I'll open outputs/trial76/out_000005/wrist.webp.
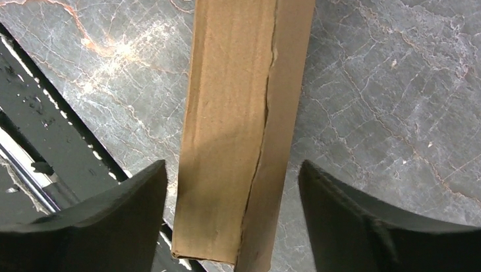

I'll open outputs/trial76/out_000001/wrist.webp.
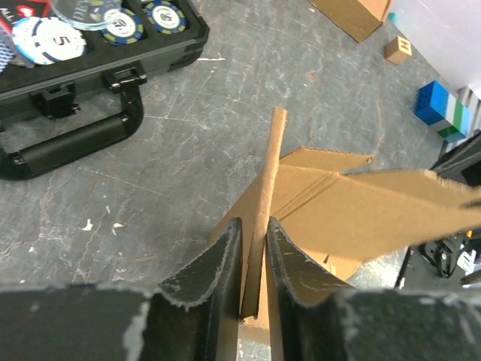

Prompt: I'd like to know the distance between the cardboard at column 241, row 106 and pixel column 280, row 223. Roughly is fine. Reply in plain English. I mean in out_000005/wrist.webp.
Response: Straight-line distance, the cardboard at column 241, row 106 to pixel column 280, row 223: 15 centimeters.

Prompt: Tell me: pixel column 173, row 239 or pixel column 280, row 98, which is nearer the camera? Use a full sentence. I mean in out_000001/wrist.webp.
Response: Of the two, pixel column 173, row 239 and pixel column 280, row 98, the one nearest the camera is pixel column 173, row 239.

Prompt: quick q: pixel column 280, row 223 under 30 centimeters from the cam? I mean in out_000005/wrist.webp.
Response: Yes.

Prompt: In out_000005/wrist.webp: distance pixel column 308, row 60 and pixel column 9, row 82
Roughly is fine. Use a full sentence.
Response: In the real scene, pixel column 308, row 60 and pixel column 9, row 82 are separated by 23 centimeters, point to point.

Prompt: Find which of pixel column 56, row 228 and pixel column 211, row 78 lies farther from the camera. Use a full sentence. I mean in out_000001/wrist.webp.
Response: Seen from the camera, of pixel column 56, row 228 and pixel column 211, row 78 the further one is pixel column 211, row 78.

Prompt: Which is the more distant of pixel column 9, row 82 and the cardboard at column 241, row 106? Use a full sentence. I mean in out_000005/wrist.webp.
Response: Depth comparison of pixel column 9, row 82 and the cardboard at column 241, row 106: the farther is pixel column 9, row 82.

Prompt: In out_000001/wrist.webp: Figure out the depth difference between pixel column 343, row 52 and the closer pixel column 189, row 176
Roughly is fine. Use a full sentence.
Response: Pixel column 343, row 52 is more remote from the camera than pixel column 189, row 176 by 16 centimeters.

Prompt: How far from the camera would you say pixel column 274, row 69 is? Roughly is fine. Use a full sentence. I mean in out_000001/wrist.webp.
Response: The camera is separated from pixel column 274, row 69 by 44 centimeters.

